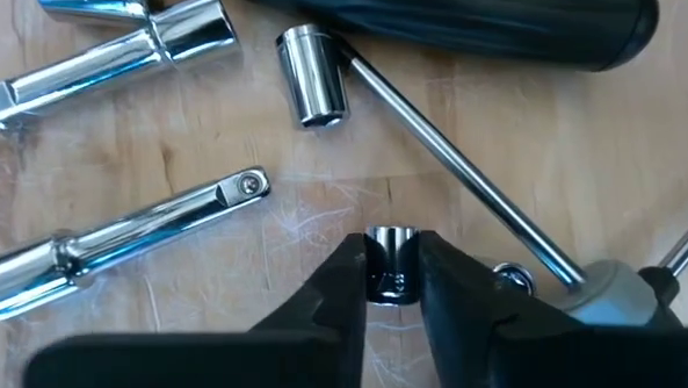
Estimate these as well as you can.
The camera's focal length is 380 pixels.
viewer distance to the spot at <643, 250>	12.5 cm
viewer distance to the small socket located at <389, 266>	9.9 cm
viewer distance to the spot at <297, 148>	11.4 cm
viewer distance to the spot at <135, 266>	10.5 cm
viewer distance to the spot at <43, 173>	10.5 cm
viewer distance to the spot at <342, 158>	11.5 cm
